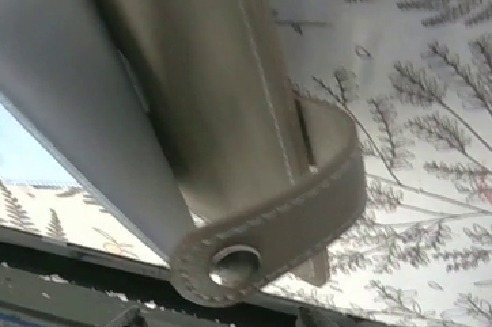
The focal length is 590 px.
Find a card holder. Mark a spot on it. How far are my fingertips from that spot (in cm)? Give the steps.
Where the fingertips would meet: at (221, 316), depth ≈ 14.9 cm
Card holder: at (112, 27), depth ≈ 12.5 cm
Ahead = object depth - fingertip depth = 12.5 - 14.9 = -2.4 cm
Right of the fingertips ≈ -2.3 cm
Down from the fingertips ≈ -6.5 cm
Straight-line distance = √(ahead² + right² + down²) = √((-2.4)² + (-2.3)² + (-6.5)²) = 7.3 cm
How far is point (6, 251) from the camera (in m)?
0.296
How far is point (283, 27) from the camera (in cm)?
14.9
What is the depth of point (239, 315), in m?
0.273
